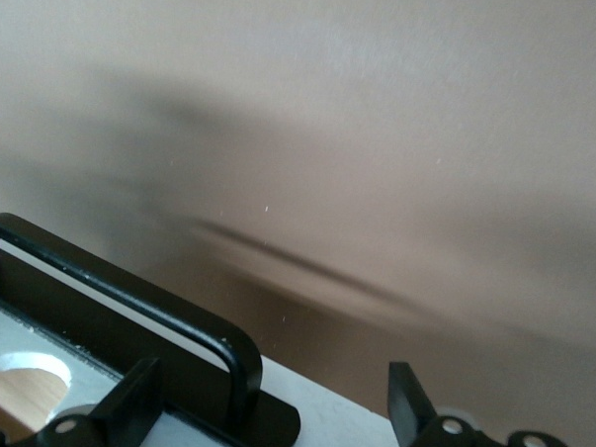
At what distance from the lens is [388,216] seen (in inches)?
10.23

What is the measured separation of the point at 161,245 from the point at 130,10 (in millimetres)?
196

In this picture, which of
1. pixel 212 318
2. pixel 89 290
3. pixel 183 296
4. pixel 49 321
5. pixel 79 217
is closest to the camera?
pixel 212 318

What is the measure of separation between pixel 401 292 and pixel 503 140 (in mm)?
117

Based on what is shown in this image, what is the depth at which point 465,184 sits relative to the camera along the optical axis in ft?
0.775

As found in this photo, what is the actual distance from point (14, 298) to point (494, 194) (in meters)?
0.263

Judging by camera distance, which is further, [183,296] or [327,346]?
[183,296]

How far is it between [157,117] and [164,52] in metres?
0.051

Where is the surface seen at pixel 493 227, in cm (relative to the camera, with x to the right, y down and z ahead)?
(12.2, 0.3, 23.4)

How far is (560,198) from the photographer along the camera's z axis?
0.217 m

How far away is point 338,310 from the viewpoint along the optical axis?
0.955 feet

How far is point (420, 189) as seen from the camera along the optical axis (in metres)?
0.248

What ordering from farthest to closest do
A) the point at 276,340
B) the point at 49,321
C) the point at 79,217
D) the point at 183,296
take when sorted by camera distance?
the point at 79,217 → the point at 183,296 → the point at 276,340 → the point at 49,321

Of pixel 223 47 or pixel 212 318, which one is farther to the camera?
pixel 223 47

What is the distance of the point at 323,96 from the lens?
0.856 feet

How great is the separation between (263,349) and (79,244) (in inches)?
8.86

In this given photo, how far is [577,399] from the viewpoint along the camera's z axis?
23.5 centimetres

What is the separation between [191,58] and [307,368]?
0.264 m

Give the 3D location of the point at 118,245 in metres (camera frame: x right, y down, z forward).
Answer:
(-0.175, 0.022, 0.374)

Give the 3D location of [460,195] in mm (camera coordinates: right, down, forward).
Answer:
(102, -18, 238)

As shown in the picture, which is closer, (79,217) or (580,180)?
(580,180)

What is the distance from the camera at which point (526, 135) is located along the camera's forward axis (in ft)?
0.712

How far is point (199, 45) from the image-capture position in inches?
11.48
